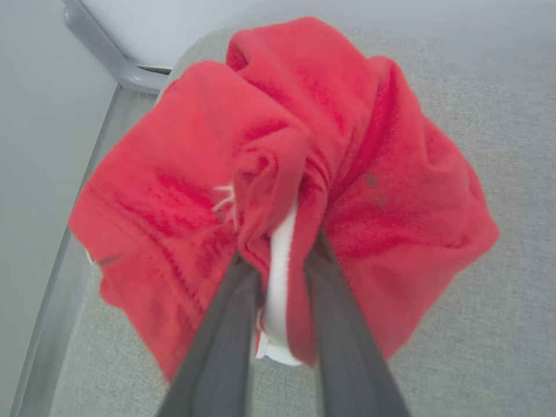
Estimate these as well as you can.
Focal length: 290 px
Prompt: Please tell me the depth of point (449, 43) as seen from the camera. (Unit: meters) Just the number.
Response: 0.245

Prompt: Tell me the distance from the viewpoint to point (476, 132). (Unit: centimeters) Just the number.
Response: 21.0

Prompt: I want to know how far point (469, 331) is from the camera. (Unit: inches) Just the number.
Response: 6.8

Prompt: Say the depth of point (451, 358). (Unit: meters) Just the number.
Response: 0.170

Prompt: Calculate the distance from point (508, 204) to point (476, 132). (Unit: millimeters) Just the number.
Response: 61

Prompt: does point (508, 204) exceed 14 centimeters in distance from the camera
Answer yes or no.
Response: yes

